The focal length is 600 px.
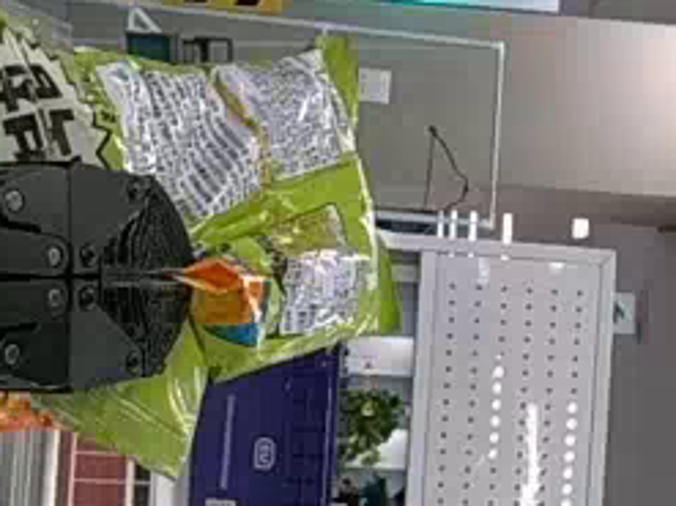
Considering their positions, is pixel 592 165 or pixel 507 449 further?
pixel 592 165

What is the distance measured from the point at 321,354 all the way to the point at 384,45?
4.518 feet

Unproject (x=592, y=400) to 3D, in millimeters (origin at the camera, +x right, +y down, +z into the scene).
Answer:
(249, 144, 552)

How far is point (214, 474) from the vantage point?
142.9 centimetres

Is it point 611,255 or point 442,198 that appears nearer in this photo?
point 611,255

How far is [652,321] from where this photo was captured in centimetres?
293.2

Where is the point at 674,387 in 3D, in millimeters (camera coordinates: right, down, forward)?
(1605, 639, 2660)

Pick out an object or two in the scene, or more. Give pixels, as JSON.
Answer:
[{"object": "crinkled green bag", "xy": [332, 203]}]

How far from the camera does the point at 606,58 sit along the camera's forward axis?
2.213 metres

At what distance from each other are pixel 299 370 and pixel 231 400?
0.183m

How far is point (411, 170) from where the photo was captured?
7.389 feet

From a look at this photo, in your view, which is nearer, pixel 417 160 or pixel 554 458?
pixel 554 458

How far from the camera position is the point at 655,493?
2.747 m

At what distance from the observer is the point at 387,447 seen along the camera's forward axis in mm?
9554

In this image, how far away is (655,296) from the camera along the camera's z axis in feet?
9.620

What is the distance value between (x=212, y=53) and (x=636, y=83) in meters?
1.565

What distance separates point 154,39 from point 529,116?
1330mm

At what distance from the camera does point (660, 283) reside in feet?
9.447
